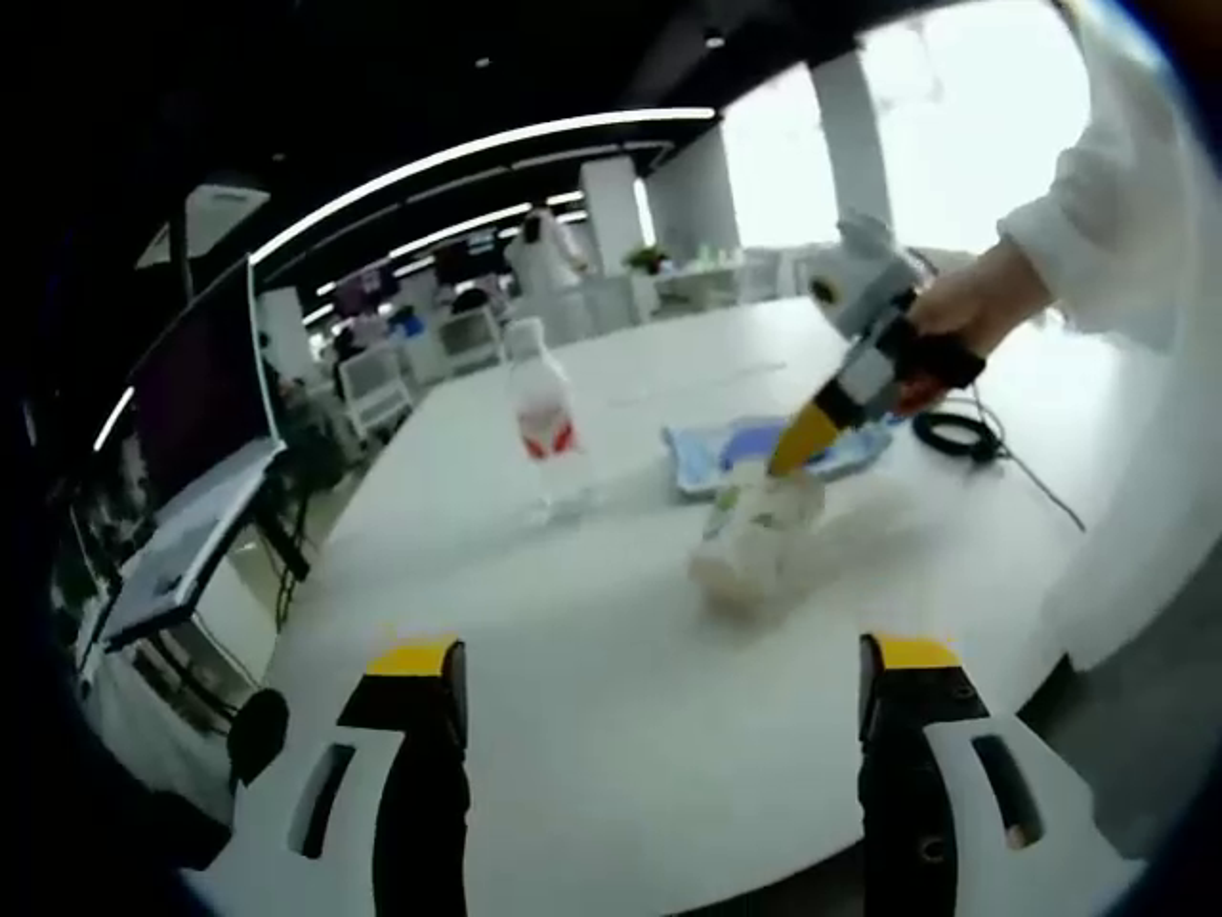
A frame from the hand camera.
How wide should I open the fingers to get around the bottle? Answer: 45 mm
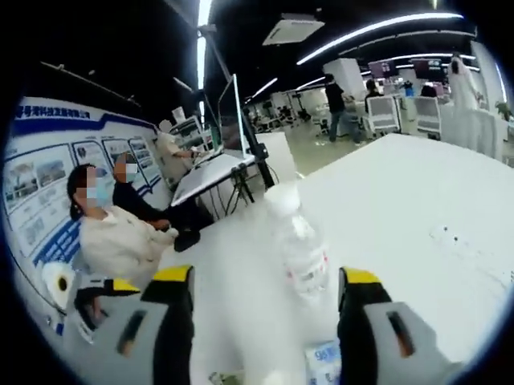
How wide should I open the fingers to get around the white bottle cap at x=283, y=200? Answer: 30 mm
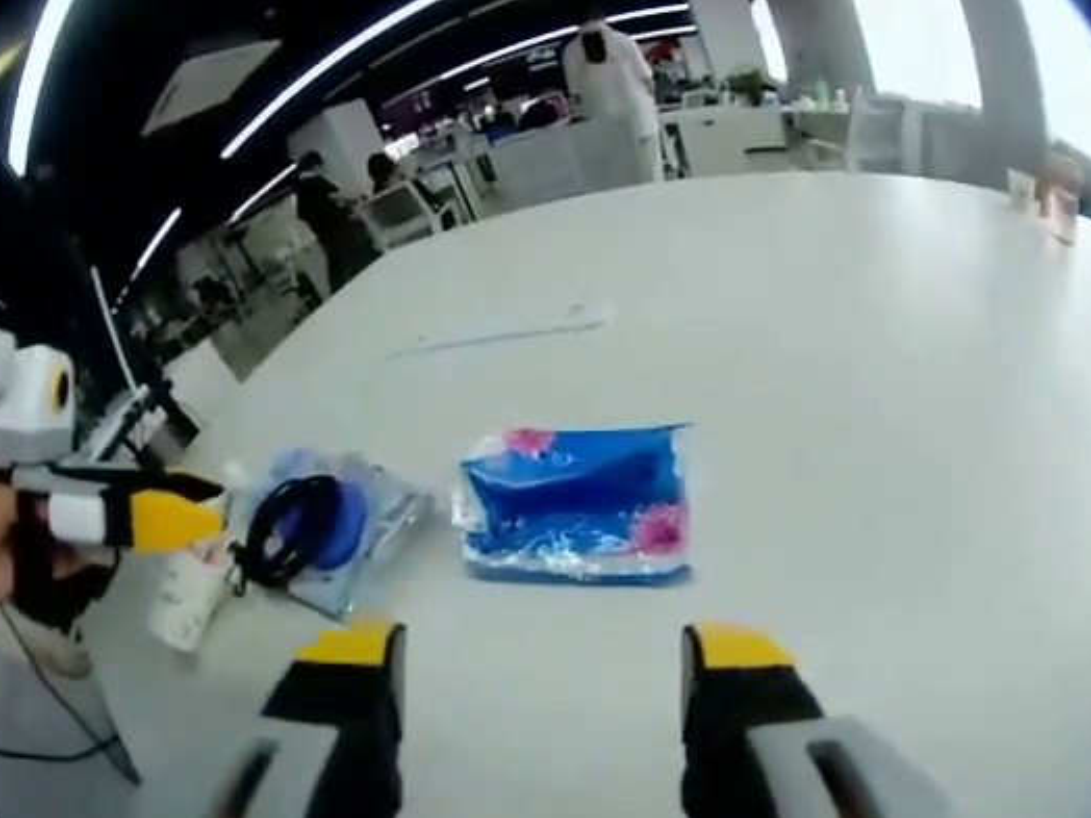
How wide should I open the fingers to get around the blue packet at x=552, y=504? Answer: 135 mm
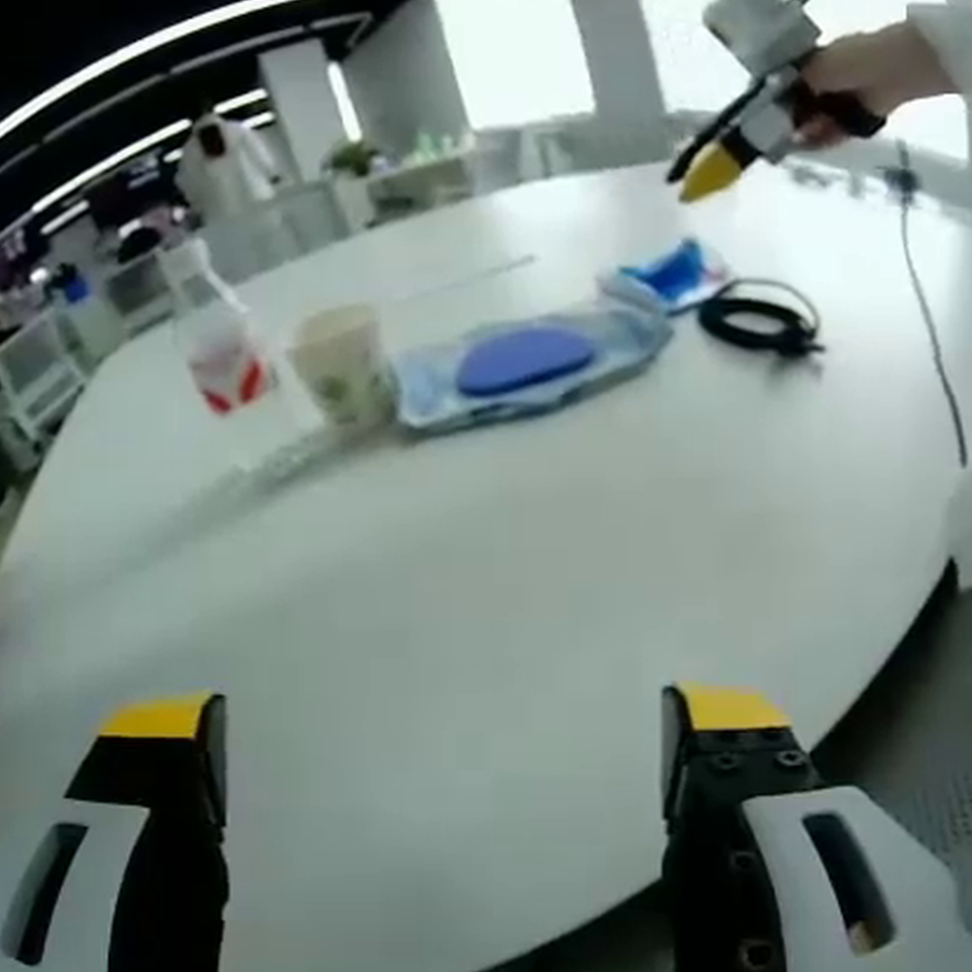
How wide should I open the fingers to get around the cup? Answer: 62 mm
